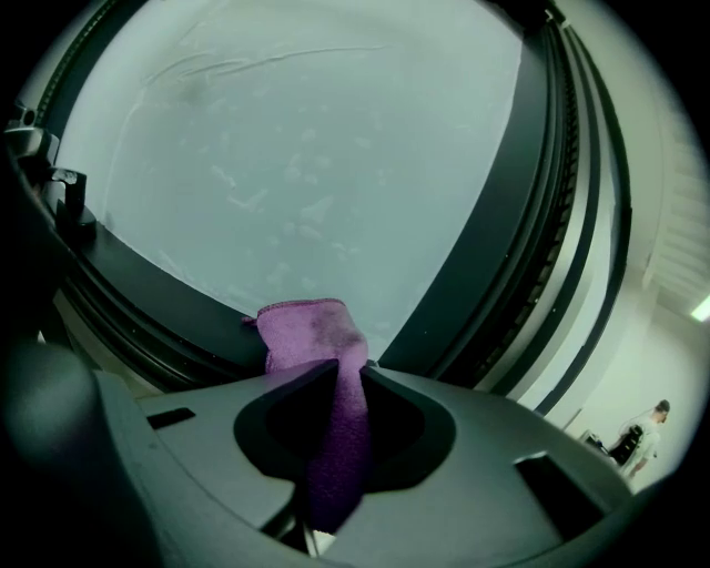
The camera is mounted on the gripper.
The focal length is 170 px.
<question>Find a purple cloth. Give the pixel, then the depth in millimetres. (Use 'missing' if it's out of view.)</question>
<answer>column 317, row 334, 119 millimeters</answer>
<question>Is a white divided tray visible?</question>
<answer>No</answer>
<question>In this picture, how far from the camera is the spot at column 284, row 311? Use a full sentence.</question>
<answer>The distance between the camera and the spot at column 284, row 311 comes out to 123 millimeters.</answer>
